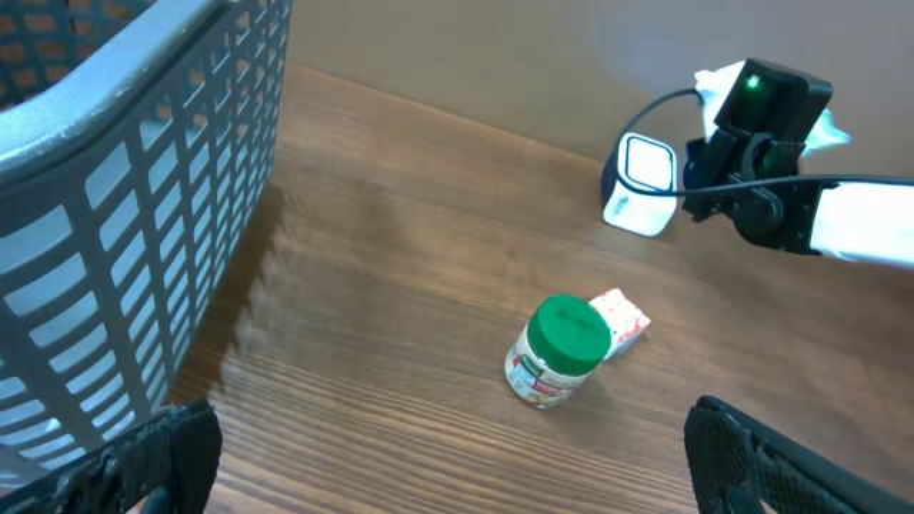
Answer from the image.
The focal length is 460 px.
Input: Teleop here, how wide is the jar so I can set the jaws in centimetres?
Output: 6.3 centimetres
Input: If you measured the jar with a tape, what would you get along its longest side in centimetres?
Output: 10.2 centimetres
Input: For this image, determine the depth of the jar. In centimetres, please.
Output: 36.3 centimetres
